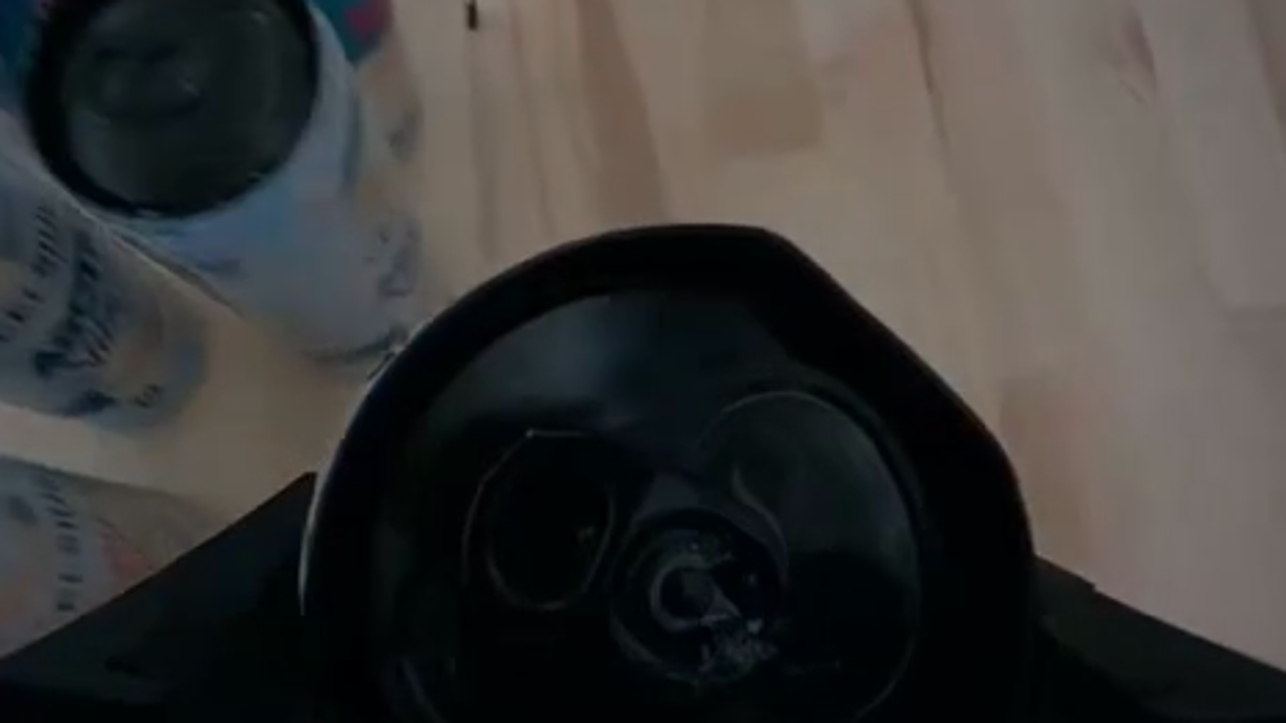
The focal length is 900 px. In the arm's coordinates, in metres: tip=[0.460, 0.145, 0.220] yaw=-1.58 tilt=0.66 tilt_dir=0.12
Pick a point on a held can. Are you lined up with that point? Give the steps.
Held can: pixel (660, 528)
Where the gripper would land if lowered vertically: (610, 526)
Error right in the picture ≈ 0.004 m
Error up in the picture ≈ -0.005 m
Picture right, in the arm's axes = (cos(yaw), sin(yaw)) = (cos(-1.58), sin(-1.58)) = (-0.009, -1.000)
Picture up, in the arm's axes = (-sin(yaw), cos(yaw)) = (1.000, -0.009)
Move = error right × picture right + error up × picture up = 0.004 × (-0.009, -1.000) + (-0.005) × (1.000, -0.009) = (-0.005, -0.004) m
Target = tip + move = (0.460, 0.145) + (-0.005, -0.004) = (0.455, 0.141) m
Distance to move = √((-0.005)² + (-0.004)²) = 0.006 m
Lined up (within 0.02 m)? 0.006 < 0.02, so yes
